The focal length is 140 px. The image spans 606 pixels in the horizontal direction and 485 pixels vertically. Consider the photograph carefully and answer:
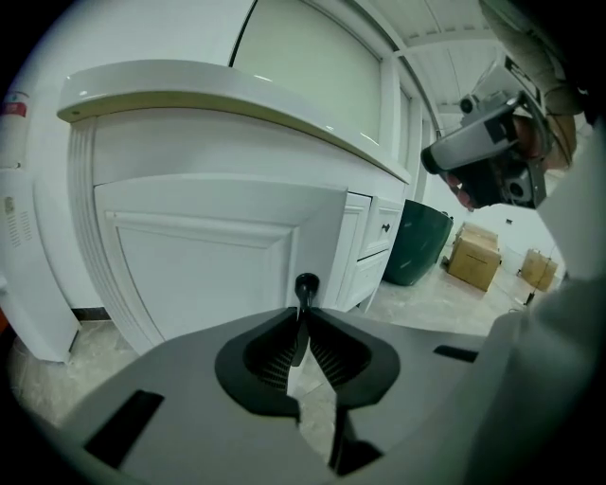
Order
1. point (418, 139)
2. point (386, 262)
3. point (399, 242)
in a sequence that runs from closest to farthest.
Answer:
1. point (386, 262)
2. point (399, 242)
3. point (418, 139)

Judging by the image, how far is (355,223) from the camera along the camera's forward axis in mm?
397

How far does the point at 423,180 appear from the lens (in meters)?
2.223

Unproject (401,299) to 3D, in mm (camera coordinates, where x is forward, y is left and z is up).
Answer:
(911, -747, -447)

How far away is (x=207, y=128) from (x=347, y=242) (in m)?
0.400

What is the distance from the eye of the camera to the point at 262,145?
18.5 cm

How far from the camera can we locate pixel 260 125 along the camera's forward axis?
17.0 centimetres

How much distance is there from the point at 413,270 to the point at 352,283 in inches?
30.70

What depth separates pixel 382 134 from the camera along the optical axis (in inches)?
48.51

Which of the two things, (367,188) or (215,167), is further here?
(367,188)

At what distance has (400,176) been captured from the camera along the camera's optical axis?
46.5 centimetres

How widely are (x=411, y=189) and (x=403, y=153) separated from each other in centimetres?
58.0

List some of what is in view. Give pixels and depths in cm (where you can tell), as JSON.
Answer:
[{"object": "white cabinet door", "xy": [199, 255]}, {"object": "dark green bin", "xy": [416, 242], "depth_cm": 78.4}]

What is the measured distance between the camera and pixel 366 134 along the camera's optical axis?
1150 mm

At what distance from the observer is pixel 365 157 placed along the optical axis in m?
0.315

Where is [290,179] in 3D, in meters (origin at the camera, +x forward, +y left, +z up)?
(0.235, 0.022, 0.106)

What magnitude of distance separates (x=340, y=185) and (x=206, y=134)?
0.268m

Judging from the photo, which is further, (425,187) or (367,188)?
(425,187)
